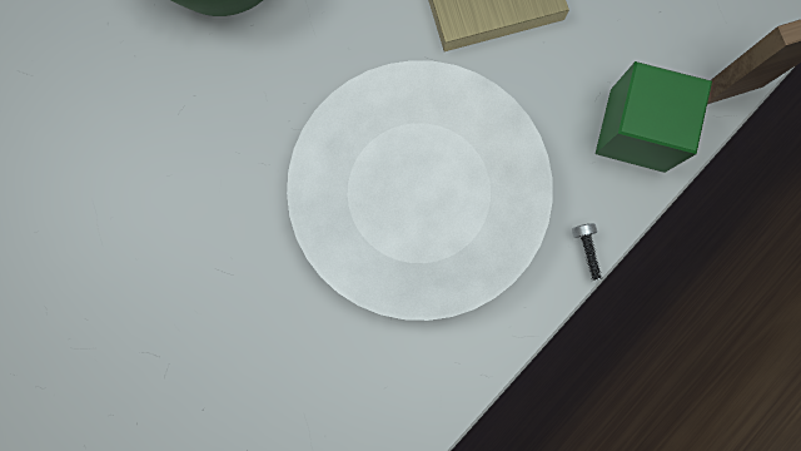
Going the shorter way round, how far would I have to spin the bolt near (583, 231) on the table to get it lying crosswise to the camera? 78 degrees
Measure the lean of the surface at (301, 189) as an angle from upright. 61 degrees
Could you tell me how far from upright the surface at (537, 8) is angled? 90 degrees
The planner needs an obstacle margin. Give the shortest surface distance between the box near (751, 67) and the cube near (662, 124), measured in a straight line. 0.017 metres
